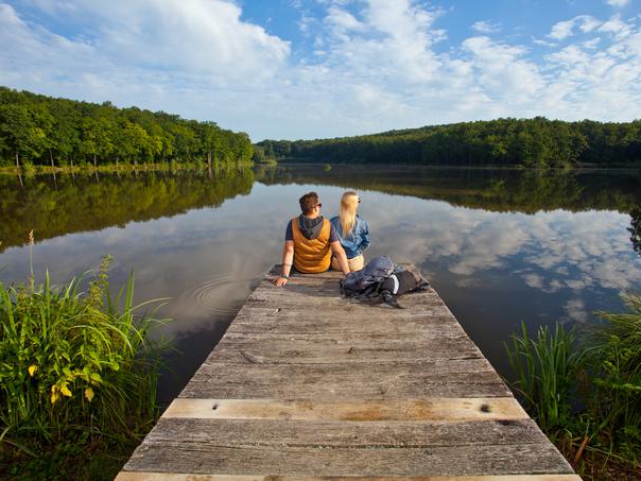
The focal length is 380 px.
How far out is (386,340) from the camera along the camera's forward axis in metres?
3.72

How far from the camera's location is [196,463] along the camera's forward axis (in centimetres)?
215

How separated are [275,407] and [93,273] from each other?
7762 millimetres

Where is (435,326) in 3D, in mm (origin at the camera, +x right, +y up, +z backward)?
(1242, -925, -4015)

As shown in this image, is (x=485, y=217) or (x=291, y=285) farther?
(x=485, y=217)

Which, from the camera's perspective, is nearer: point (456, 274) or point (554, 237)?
point (456, 274)

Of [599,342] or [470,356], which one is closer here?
[470,356]

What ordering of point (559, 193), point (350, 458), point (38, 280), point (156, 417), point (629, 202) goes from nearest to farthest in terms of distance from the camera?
point (350, 458), point (156, 417), point (38, 280), point (629, 202), point (559, 193)

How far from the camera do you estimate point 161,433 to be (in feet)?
7.91

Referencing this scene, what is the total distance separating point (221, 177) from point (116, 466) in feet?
171

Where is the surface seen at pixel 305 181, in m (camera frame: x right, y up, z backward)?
(-1.74, 6.90, -43.97)

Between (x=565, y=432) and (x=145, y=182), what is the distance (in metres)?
42.6

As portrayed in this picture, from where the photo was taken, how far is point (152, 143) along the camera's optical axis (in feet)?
236

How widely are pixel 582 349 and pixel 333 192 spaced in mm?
24895

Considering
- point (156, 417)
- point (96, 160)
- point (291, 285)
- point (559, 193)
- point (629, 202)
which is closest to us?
point (156, 417)

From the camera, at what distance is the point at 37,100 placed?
208 ft

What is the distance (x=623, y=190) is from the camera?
2786cm

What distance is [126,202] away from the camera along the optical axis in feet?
74.6

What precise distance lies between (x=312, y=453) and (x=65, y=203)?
24.1m

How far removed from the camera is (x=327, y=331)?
13.0 ft

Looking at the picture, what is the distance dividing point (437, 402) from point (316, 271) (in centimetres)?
353

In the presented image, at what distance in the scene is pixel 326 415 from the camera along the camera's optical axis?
2.54 metres

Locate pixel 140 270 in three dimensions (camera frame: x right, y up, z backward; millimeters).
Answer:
(-4371, -725, -9366)
